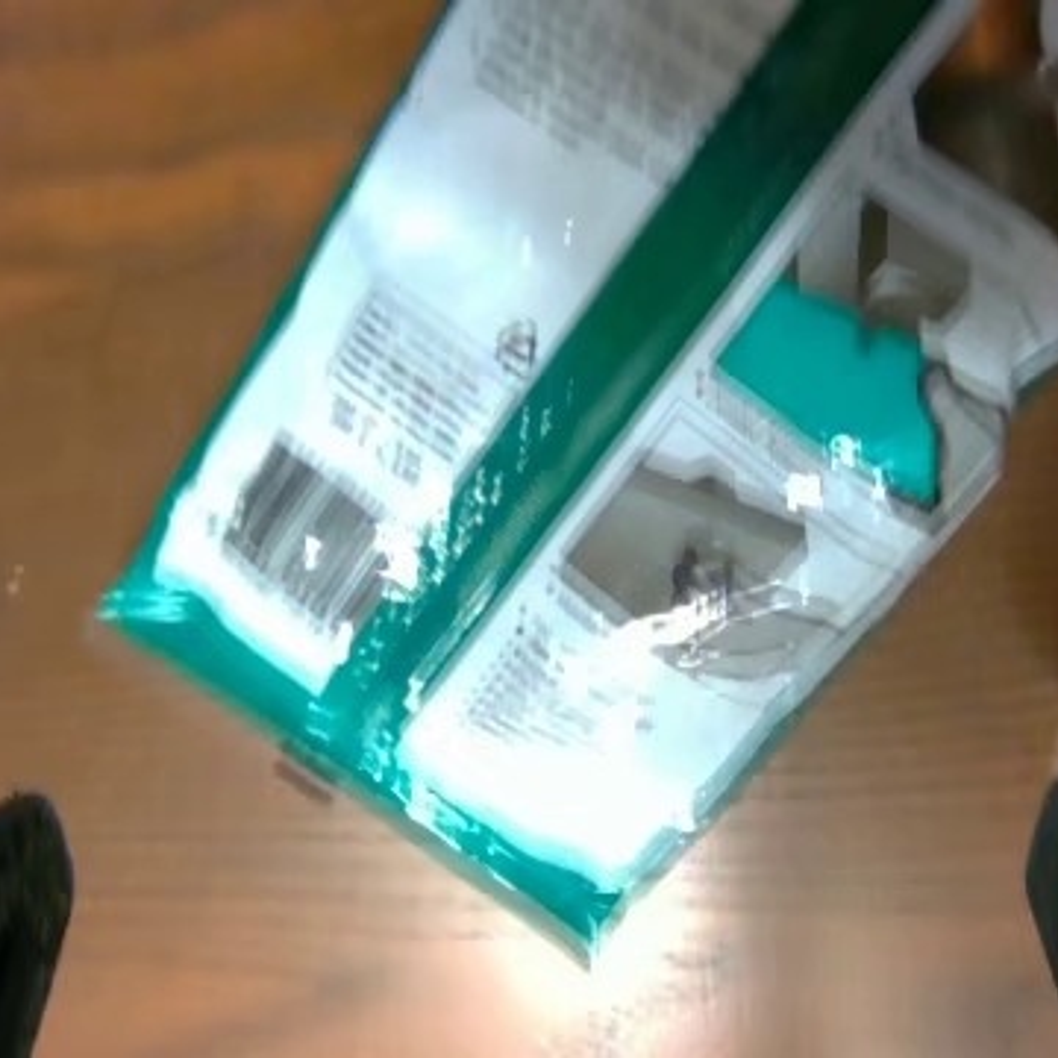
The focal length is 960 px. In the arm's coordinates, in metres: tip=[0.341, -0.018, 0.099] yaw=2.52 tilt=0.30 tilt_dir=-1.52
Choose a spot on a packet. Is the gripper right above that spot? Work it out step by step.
Packet: pixel (589, 468)
Going straight down, the gripper lands at: (626, 614)
Gap right in the image: about -0.008 m
Gap up in the image: about 0.028 m
Image right, in the arm's axes = (cos(yaw), sin(yaw)) = (cos(2.52), sin(2.52)) = (-0.813, 0.582)
Image up, in the arm's axes = (-sin(yaw), cos(yaw)) = (-0.582, -0.813)
Move = gap right * image right + gap up * image up = -0.008 * (-0.813, 0.582) + 0.028 * (-0.582, -0.813) = (-0.010, -0.027) m
Target = tip + move = (0.341, -0.018) + (-0.010, -0.027) = (0.331, -0.045) m
Length of the move = sqrt((-0.010)^2 + (-0.027)^2) = 0.029 m
Lined up (within 0.02 m)? 0.029 >= 0.02, so no
